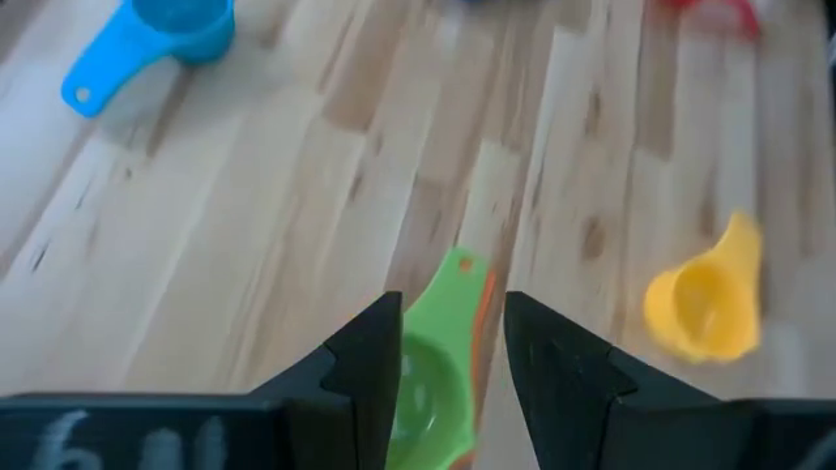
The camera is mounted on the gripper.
Q: how much the gripper must go left-right, up-down and front-back for touching the green plastic measuring cup? Use centimetres.
A: left 0.2 centimetres, down 13.4 centimetres and forward 9.7 centimetres
